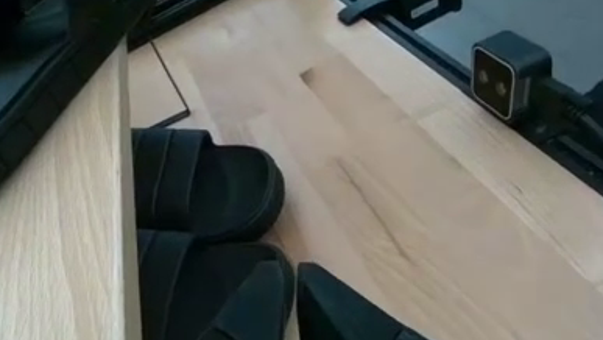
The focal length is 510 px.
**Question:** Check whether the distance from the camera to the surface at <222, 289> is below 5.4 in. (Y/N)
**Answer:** N

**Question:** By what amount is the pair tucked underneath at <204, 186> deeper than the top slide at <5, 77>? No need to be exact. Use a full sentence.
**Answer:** Depth-wise, the pair tucked underneath at <204, 186> exceeds the top slide at <5, 77> by 4 in.

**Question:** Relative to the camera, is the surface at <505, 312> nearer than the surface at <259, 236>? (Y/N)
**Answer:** Y

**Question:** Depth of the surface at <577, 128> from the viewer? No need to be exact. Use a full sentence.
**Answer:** The camera sees the surface at <577, 128> at a depth of 13 in.

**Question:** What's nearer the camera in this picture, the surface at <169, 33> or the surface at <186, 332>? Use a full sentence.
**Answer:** In the depth comparison of the surface at <169, 33> and the surface at <186, 332>, the closer one is the surface at <186, 332>.

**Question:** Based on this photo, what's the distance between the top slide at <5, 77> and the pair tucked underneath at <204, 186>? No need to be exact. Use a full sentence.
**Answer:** In the real scene, the top slide at <5, 77> and the pair tucked underneath at <204, 186> are separated by 6 in, point to point.

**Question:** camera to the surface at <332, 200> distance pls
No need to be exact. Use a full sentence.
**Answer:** The estimated depth of the surface at <332, 200> from the camera is 15 in.

